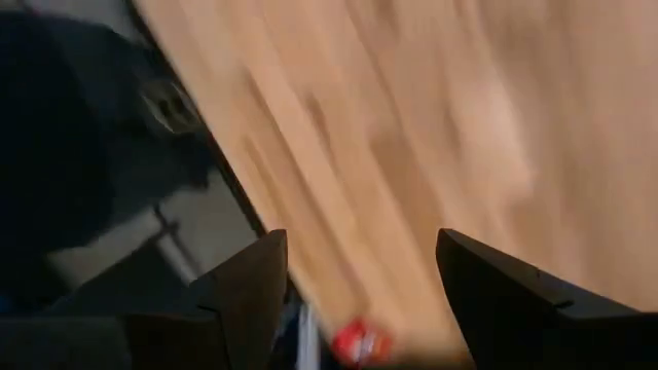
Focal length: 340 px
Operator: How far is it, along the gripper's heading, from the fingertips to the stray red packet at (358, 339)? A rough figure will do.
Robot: Estimated 26 centimeters.
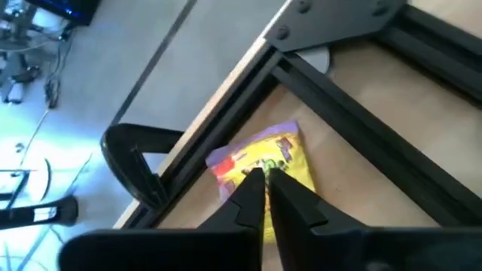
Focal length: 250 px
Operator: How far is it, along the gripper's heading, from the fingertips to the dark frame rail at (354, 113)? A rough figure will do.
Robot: Estimated 5 centimeters.
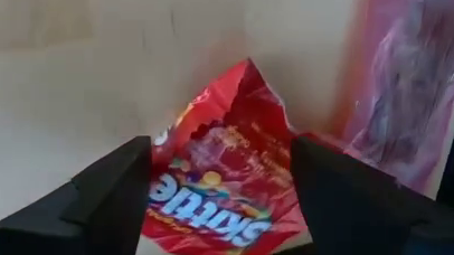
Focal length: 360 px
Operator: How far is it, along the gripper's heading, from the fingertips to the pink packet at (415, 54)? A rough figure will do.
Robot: Estimated 3 centimeters.
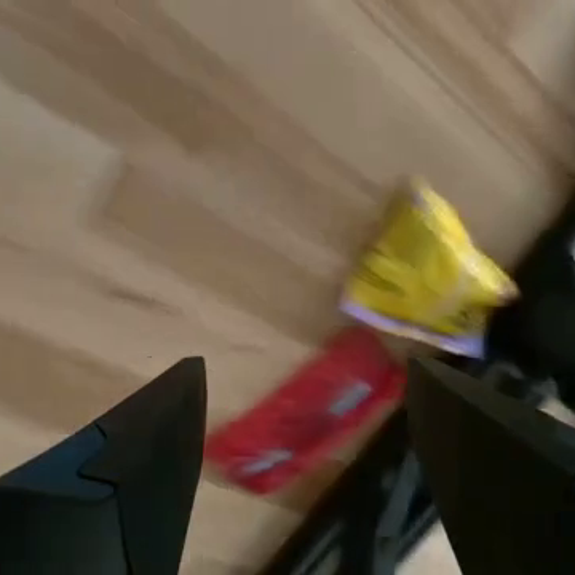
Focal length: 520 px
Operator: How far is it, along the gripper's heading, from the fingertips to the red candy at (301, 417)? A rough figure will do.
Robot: Estimated 15 centimeters.
